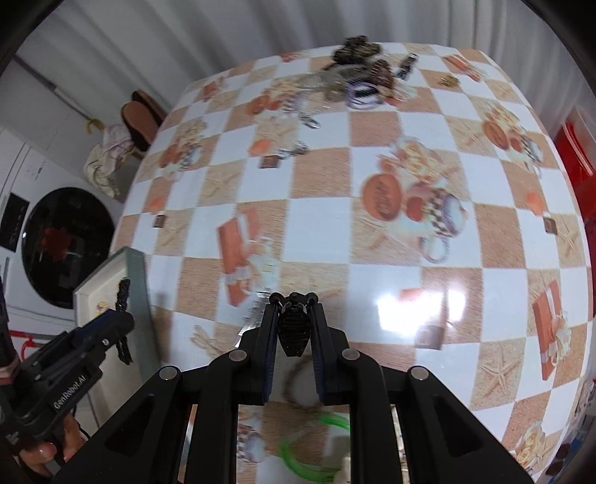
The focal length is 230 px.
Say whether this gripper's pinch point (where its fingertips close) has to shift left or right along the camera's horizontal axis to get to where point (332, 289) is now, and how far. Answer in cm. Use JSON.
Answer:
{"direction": "right", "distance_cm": 3.3}

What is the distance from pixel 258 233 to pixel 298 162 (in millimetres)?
92

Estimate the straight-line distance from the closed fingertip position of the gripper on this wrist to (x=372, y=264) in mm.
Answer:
93

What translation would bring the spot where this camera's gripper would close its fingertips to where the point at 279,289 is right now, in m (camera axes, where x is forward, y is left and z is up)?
(0.078, 0.013, 0.004)

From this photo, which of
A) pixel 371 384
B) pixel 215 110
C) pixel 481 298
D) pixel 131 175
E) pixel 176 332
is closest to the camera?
pixel 371 384

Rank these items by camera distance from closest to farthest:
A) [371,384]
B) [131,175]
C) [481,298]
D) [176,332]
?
[371,384]
[481,298]
[176,332]
[131,175]

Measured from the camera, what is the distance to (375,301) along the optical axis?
0.178m

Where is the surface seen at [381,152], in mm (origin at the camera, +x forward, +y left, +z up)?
(215, -95, 108)

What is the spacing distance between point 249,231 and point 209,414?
19.9 centimetres

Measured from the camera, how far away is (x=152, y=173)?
33.0cm

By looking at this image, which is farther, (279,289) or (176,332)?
(176,332)

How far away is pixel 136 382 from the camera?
0.724 ft

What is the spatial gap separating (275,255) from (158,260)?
16.7cm

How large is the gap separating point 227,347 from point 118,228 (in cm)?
30.6

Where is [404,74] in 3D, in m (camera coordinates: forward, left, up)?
(0.240, -0.173, 0.276)

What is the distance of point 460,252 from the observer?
0.164 meters

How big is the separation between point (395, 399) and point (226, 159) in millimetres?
306

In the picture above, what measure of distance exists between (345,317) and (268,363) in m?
0.119

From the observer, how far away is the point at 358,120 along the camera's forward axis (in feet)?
0.774

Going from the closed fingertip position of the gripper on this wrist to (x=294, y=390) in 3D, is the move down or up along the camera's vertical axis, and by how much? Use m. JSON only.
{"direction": "down", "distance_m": 0.084}

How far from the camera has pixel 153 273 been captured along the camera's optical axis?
0.264 metres

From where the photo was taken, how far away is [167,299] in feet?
0.803

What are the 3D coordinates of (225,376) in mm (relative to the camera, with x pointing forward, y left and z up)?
(64, 22, -40)

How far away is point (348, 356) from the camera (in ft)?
0.243

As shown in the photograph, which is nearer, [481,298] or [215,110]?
[481,298]

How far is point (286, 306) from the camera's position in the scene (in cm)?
12.0

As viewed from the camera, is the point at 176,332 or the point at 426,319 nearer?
the point at 426,319
